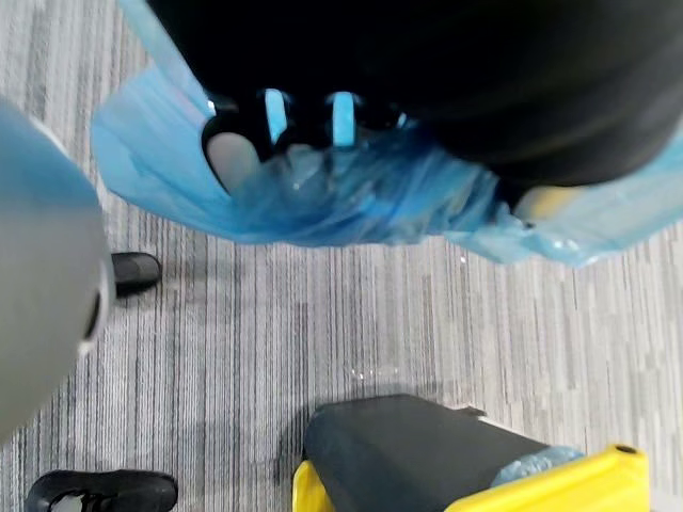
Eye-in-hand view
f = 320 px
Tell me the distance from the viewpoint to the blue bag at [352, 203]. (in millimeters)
89 millimeters.
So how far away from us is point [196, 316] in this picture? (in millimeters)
542 millimeters.
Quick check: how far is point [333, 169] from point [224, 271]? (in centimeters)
52.7 centimeters.
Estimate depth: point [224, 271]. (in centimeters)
56.3 centimeters.
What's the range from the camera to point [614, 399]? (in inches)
40.5 inches.
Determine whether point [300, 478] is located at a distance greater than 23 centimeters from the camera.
Yes.
